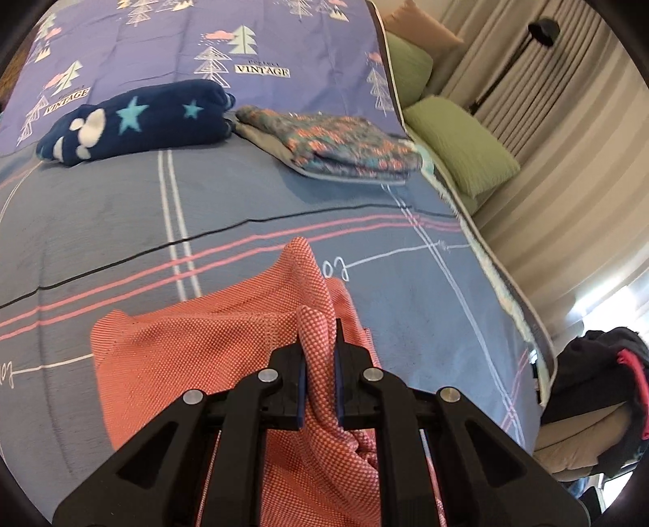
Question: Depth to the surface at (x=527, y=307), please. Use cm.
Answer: 51.3 cm

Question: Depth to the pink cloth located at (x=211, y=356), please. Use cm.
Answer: 13.1 cm

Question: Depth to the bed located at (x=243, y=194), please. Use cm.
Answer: 25.1 cm

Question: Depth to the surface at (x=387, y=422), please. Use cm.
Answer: 5.5 cm

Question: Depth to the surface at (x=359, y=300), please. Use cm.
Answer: 22.9 cm

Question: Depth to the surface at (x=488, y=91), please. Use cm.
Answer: 78.0 cm

